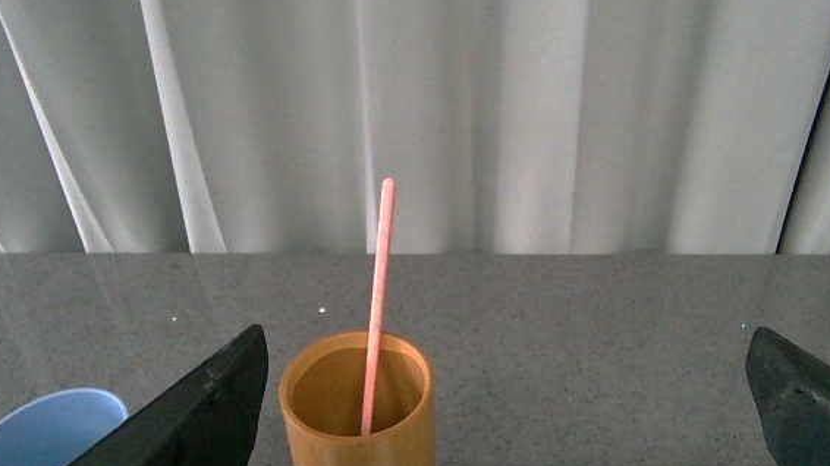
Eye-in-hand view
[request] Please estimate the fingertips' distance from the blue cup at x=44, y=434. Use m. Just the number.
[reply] 0.343
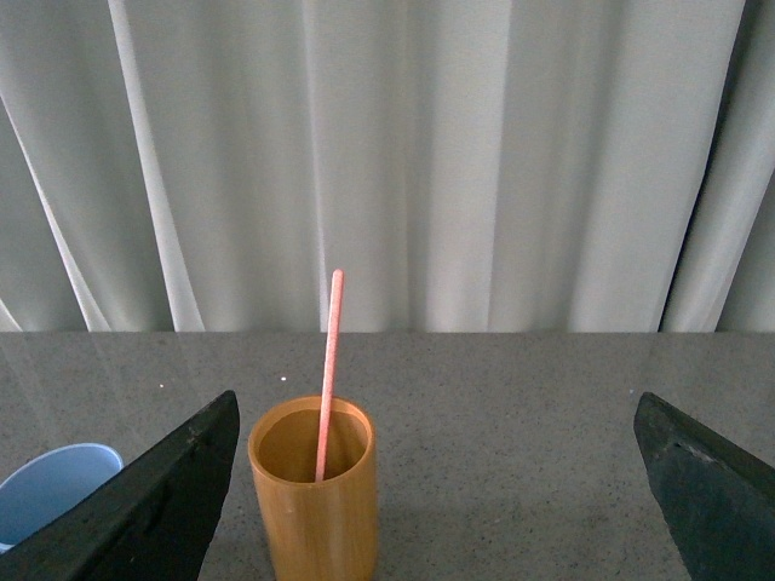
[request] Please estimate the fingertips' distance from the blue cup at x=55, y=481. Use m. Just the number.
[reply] 0.344
